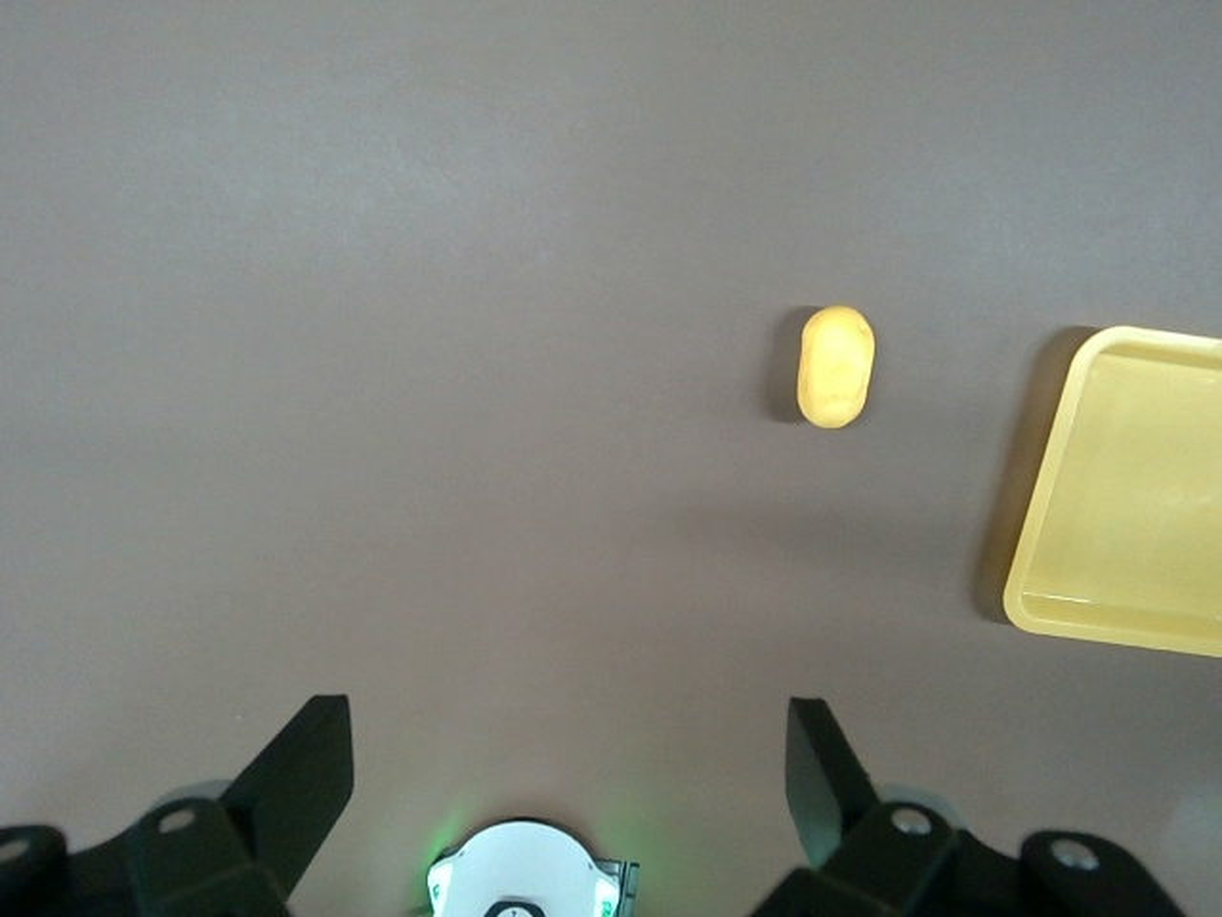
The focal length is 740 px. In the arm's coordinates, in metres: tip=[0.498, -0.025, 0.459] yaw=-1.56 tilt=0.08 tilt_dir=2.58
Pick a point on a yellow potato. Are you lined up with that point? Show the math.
Yellow potato: at (837, 339)
Going straight down, the gripper lands at: (630, 453)
Gap right in the picture ≈ 0.153 m
Gap up in the picture ≈ 0.091 m
Picture right, in the arm's axes = (cos(yaw), sin(yaw)) = (cos(-1.56), sin(-1.56)) = (0.011, -1.000)
Picture up, in the arm's axes = (-sin(yaw), cos(yaw)) = (1.000, 0.011)
Move = gap right × picture right + gap up × picture up = 0.153 × (0.011, -1.000) + 0.091 × (1.000, 0.011) = (0.093, -0.152) m
Target = tip + move = (0.498, -0.025) + (0.093, -0.152) = (0.591, -0.177) m
Length of the move = √(0.093² + (-0.152)²) = 0.178 m
Lined up (within 0.02 m)? 0.178 ≥ 0.02, so no
